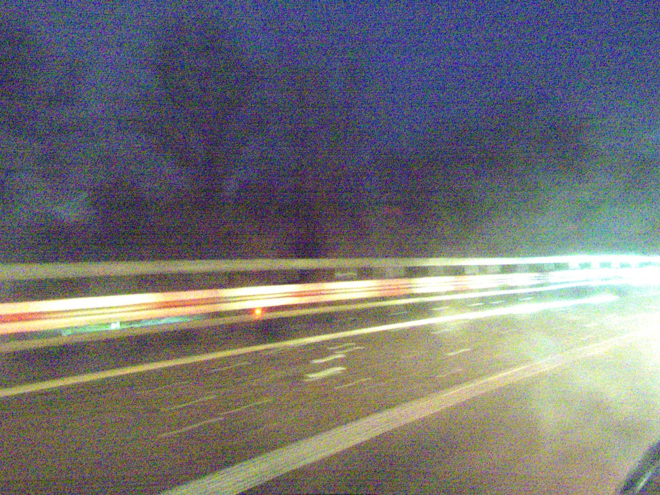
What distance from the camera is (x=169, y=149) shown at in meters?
15.6

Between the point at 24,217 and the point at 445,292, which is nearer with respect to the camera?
the point at 445,292

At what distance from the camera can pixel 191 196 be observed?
18012mm

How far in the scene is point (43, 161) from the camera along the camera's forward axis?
2092cm

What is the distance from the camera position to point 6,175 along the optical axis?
1848 centimetres

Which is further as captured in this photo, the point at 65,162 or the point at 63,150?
the point at 65,162

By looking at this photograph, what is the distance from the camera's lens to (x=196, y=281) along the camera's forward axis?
570 centimetres

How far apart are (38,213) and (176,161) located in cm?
684

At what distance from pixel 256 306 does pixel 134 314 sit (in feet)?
5.53

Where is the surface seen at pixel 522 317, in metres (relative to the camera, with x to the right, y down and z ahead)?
(4.02, 1.41, 8.51)

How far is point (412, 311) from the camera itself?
339 inches

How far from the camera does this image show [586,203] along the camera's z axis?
27866 millimetres

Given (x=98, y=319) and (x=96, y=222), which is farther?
(x=96, y=222)

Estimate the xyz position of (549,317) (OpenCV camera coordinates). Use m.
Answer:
(4.60, 1.41, 8.53)

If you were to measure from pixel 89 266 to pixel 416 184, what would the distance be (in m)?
27.2

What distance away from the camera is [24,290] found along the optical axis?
449 centimetres

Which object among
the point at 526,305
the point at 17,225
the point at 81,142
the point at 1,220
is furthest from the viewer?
the point at 81,142

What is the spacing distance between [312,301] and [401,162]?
977 inches

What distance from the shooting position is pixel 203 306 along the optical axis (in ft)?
18.8

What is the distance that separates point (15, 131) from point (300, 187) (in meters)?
19.6

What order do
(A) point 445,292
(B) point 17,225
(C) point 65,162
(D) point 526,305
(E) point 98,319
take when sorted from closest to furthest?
(E) point 98,319, (D) point 526,305, (A) point 445,292, (B) point 17,225, (C) point 65,162

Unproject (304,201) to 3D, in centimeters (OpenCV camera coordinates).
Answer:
(-196, -337, 3133)

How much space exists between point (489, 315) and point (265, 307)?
510 cm
